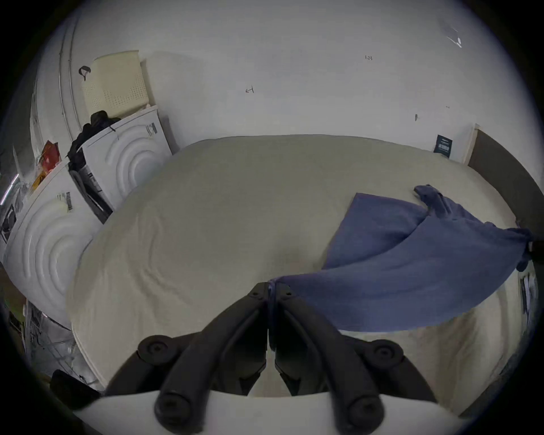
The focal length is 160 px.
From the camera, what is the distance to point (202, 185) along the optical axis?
0.47m

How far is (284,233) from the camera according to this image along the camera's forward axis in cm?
30.0

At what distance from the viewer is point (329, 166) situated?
47.7 cm

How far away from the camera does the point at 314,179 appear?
0.42 m

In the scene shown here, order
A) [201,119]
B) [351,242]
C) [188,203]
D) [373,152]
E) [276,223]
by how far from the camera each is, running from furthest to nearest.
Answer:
[201,119], [373,152], [188,203], [276,223], [351,242]

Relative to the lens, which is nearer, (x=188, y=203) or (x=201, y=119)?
(x=188, y=203)

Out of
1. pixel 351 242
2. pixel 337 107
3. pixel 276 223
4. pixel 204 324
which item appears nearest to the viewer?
pixel 204 324

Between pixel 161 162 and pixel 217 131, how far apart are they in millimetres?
416

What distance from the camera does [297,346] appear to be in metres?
0.06

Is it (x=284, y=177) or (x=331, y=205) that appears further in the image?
(x=284, y=177)

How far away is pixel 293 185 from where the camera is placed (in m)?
0.41

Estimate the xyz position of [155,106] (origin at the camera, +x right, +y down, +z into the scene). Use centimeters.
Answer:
(-74.2, -71.5, 67.7)

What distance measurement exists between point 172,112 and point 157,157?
0.35m

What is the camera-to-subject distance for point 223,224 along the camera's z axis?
337mm

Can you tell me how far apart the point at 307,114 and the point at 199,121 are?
68.1 cm

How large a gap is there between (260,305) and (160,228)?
39.5 centimetres

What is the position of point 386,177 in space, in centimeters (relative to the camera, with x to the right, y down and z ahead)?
(35.4, -12.6, 40.6)

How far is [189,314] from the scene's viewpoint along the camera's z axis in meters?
0.20

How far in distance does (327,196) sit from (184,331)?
395mm

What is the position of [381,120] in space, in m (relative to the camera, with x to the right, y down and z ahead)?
(0.616, -0.553, 0.661)

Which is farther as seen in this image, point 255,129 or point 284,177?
point 255,129

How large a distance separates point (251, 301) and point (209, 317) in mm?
179

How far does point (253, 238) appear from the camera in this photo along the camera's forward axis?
300mm
